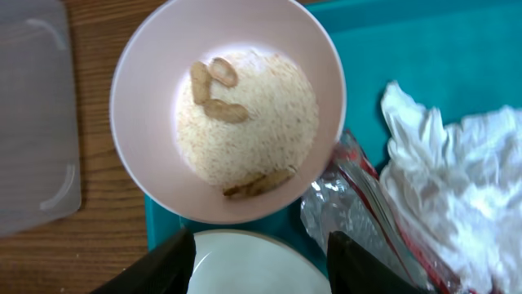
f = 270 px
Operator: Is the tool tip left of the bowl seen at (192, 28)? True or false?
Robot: false
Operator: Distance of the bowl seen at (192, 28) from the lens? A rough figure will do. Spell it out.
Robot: one hundred fifty-two millimetres
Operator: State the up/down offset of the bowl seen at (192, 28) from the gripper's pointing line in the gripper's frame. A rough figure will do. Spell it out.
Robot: sixty-seven millimetres up
